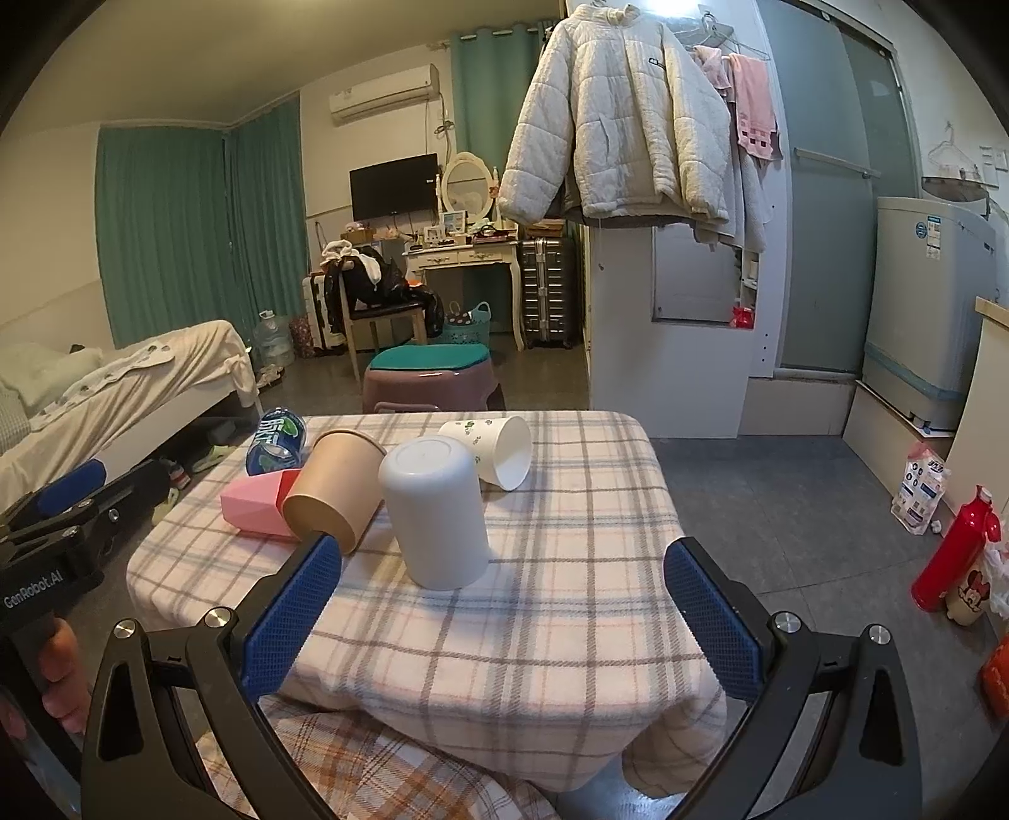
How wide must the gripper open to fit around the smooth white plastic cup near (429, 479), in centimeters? 6.7 cm
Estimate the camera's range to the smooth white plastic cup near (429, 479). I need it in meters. 0.243 m
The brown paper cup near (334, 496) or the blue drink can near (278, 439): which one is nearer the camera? the brown paper cup
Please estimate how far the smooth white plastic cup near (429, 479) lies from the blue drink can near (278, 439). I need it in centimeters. 25.5 cm
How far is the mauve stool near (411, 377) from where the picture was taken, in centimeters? 88.1 cm
